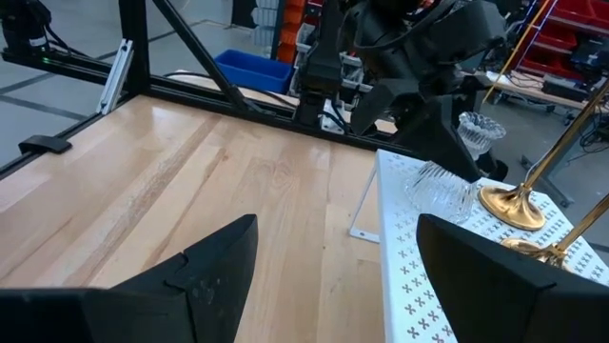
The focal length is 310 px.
Between the spot at pixel (443, 148) and the spot at pixel (422, 329), the one more in the foreground is the spot at pixel (422, 329).
From the lens, the spot at pixel (478, 261) is about 7.2 cm away.
From the lens, the spot at pixel (242, 64) is about 235.9 cm away.
In camera coordinates, the spot at pixel (516, 300) has a depth of 6.1 cm.
The estimated depth of the spot at pixel (415, 268) from the camera is 23.2 cm.
The Euclidean distance from the spot at pixel (588, 164) to the spot at pixel (443, 148) measures 418.3 cm.
